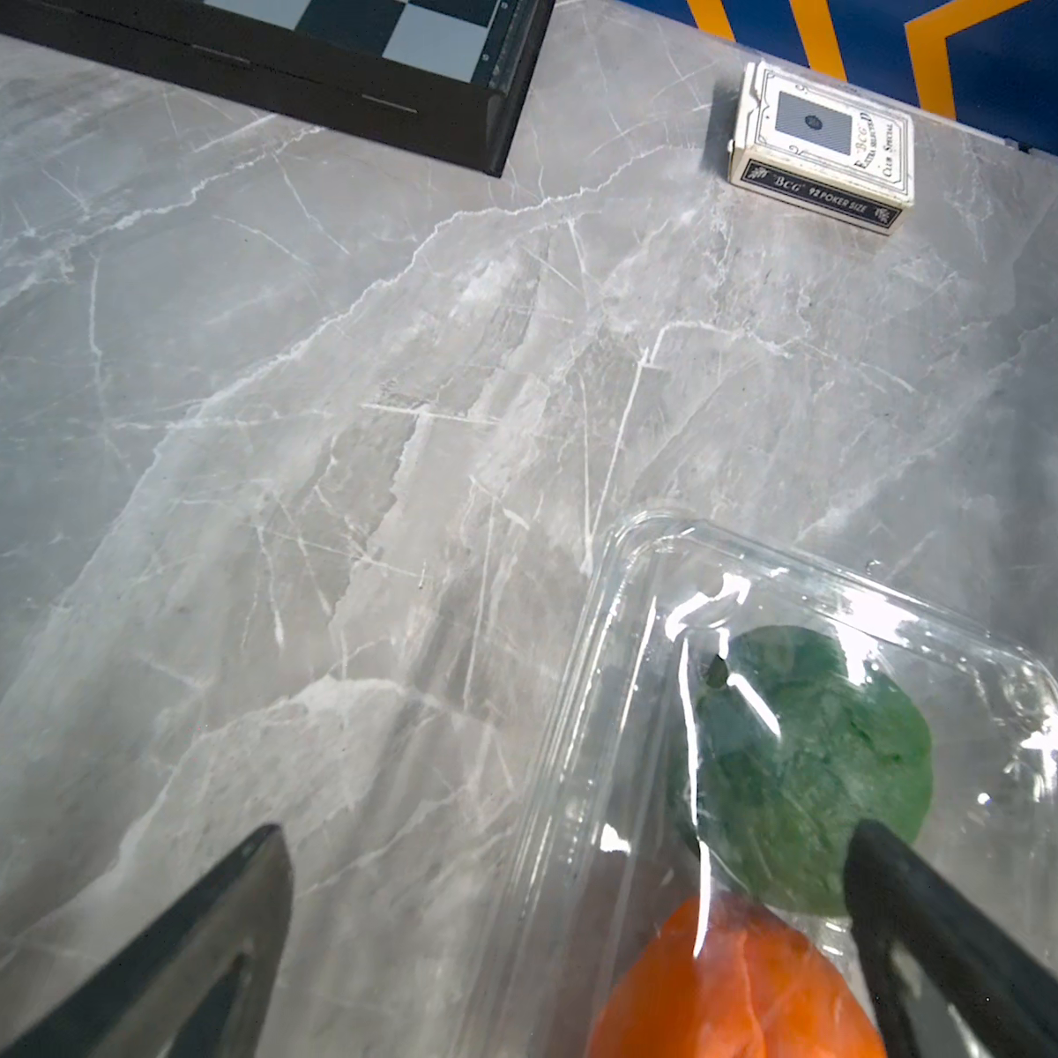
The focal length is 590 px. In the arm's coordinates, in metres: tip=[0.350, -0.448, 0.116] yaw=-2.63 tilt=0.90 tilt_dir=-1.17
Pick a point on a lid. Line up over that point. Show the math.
Lid: at (741, 592)
Spot straight below the gripper: (532, 831)
Gap right in the picture ≈ 0.075 m
Gap up in the picture ≈ 0.074 m
Picture right, in the arm's axes = (cos(yaw), sin(yaw)) = (cos(-2.63), sin(-2.63)) = (-0.872, -0.490)
Picture up, in the arm's axes = (-sin(yaw), cos(yaw)) = (0.490, -0.872)
Move = gap right * picture right + gap up * picture up = 0.075 * (-0.872, -0.490) + 0.074 * (0.490, -0.872) = (-0.029, -0.101) m
Target = tip + move = (0.350, -0.448) + (-0.029, -0.101) = (0.321, -0.549) m
Distance to move = sqrt((-0.029)^2 + (-0.101)^2) = 0.105 m
Lined up before the move (within 0.02 m)? 0.105 >= 0.02, so no
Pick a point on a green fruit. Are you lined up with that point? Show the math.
Green fruit: at (788, 787)
Spot straight below the gripper: (532, 831)
Gap right in the picture ≈ 0.064 m
Gap up in the picture ≈ 0.011 m
Picture right, in the arm's axes = (cos(yaw), sin(yaw)) = (cos(-2.63), sin(-2.63)) = (-0.872, -0.490)
Picture up, in the arm's axes = (-sin(yaw), cos(yaw)) = (0.490, -0.872)
Move = gap right * picture right + gap up * picture up = 0.064 * (-0.872, -0.490) + 0.011 * (0.490, -0.872) = (-0.050, -0.041) m
Target = tip + move = (0.350, -0.448) + (-0.050, -0.041) = (0.300, -0.489) m
Distance to move = sqrt((-0.050)^2 + (-0.041)^2) = 0.065 m
Lined up (within 0.02 m)? 0.065 >= 0.02, so no
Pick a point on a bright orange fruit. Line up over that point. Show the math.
Bright orange fruit: at (753, 1001)
Spot straight below the gripper: (532, 831)
Gap right in the picture ≈ 0.045 m
Gap up in the picture ≈ -0.030 m
Picture right, in the arm's axes = (cos(yaw), sin(yaw)) = (cos(-2.63), sin(-2.63)) = (-0.872, -0.490)
Picture up, in the arm's axes = (-sin(yaw), cos(yaw)) = (0.490, -0.872)
Move = gap right * picture right + gap up * picture up = 0.045 * (-0.872, -0.490) + (-0.030) * (0.490, -0.872) = (-0.054, 0.004) m
Target = tip + move = (0.350, -0.448) + (-0.054, 0.004) = (0.296, -0.444) m
Distance to move = sqrt((-0.054)^2 + 0.004^2) = 0.054 m
Lined up before the move (within 0.02 m)? 0.054 >= 0.02, so no
